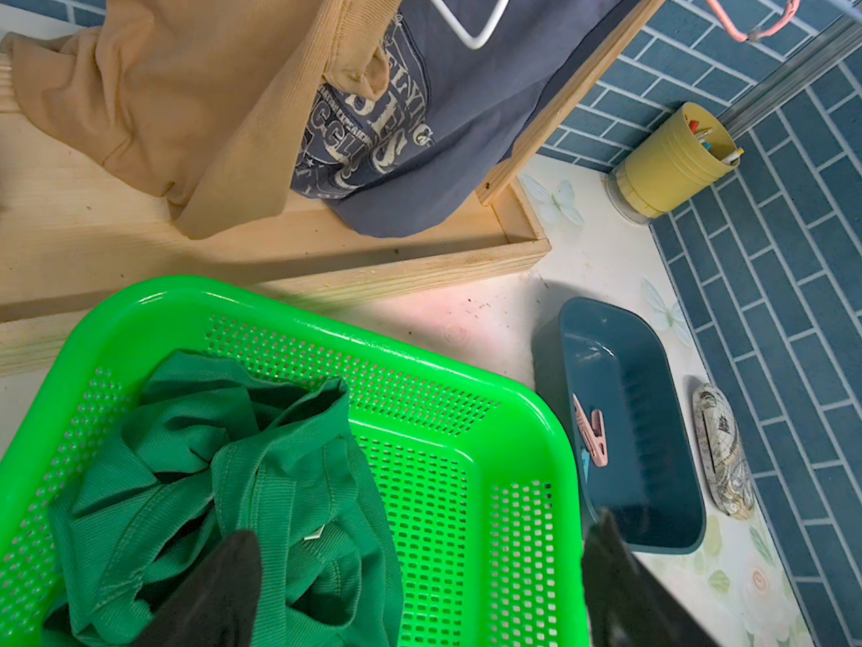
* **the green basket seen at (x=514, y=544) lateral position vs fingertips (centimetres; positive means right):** 8.1
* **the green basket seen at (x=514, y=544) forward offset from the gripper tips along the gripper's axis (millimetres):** 184
